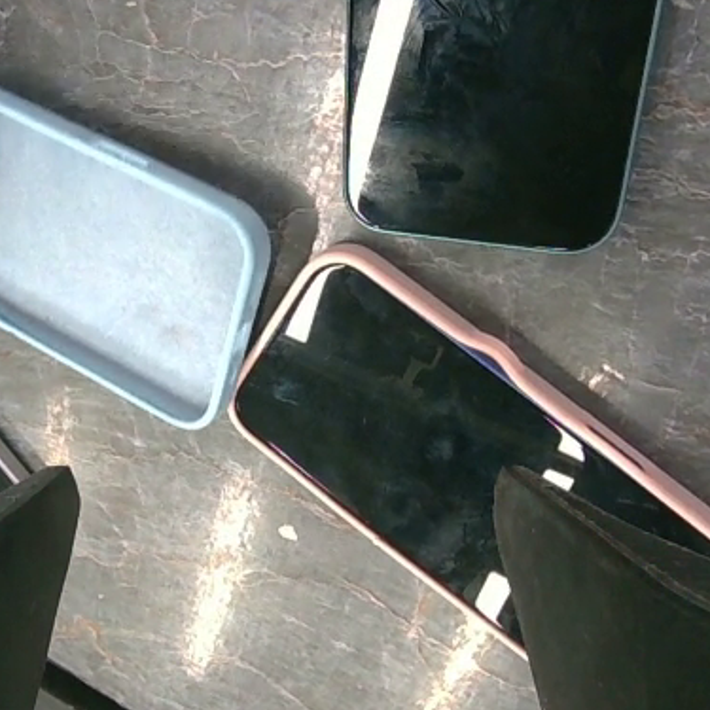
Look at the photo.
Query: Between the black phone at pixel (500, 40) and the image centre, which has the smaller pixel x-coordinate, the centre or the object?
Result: the centre
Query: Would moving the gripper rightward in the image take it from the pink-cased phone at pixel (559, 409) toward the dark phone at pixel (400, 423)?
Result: no
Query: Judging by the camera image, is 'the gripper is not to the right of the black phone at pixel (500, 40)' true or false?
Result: true
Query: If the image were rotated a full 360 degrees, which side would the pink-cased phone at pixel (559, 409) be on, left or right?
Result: right
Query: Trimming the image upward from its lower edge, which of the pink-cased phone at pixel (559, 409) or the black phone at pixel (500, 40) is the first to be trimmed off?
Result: the pink-cased phone
